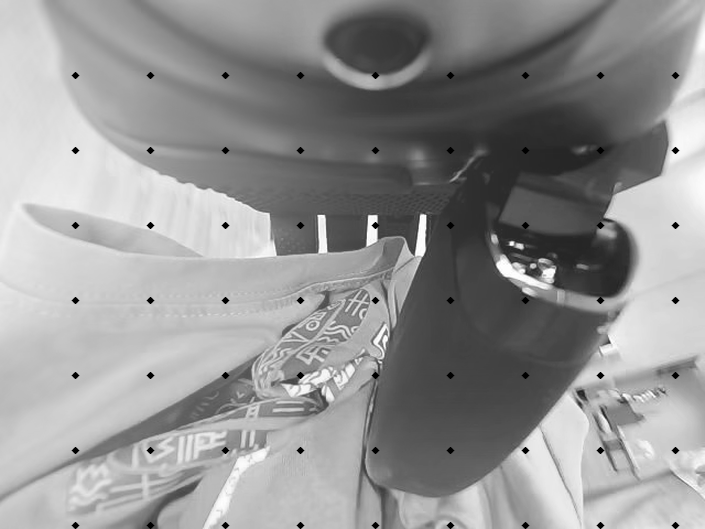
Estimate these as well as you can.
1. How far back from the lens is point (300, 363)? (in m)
The distance from the camera to point (300, 363) is 0.091 meters.
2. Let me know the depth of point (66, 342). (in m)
In camera coordinates, point (66, 342) has a depth of 0.081 meters.
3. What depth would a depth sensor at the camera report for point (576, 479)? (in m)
Measured from the camera, point (576, 479) is 0.103 meters away.
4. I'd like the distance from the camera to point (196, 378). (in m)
Looking through the camera, point (196, 378) is about 0.091 meters away.
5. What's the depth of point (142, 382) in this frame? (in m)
The camera is separated from point (142, 382) by 0.088 meters.
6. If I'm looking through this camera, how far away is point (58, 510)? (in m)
The estimated depth of point (58, 510) from the camera is 0.077 meters.
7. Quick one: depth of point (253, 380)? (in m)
Point (253, 380) appears at a camera distance of 0.094 meters.
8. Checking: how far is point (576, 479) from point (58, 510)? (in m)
The real-world distance between point (576, 479) and point (58, 510) is approximately 0.140 meters.
